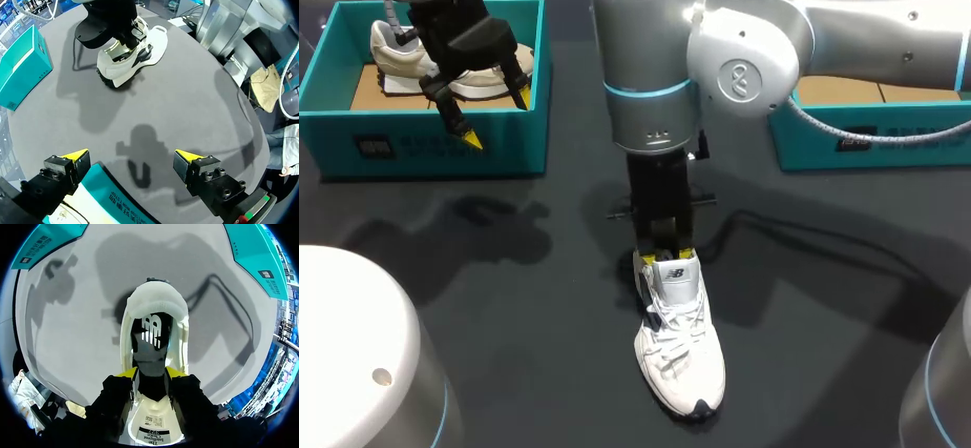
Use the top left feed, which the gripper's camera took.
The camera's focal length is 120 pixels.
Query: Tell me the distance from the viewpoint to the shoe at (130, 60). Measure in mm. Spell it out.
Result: Two hundred eighty-eight millimetres.
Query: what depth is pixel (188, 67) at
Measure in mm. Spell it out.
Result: Three hundred ninety-eight millimetres.
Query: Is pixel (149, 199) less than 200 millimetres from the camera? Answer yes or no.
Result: No.
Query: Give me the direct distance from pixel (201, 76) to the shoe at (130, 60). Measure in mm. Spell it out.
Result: Two hundred sixty-six millimetres.
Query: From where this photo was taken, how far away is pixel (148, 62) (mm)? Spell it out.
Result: Three hundred sixty-five millimetres.
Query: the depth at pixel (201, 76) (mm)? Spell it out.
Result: Three hundred ninety-five millimetres.
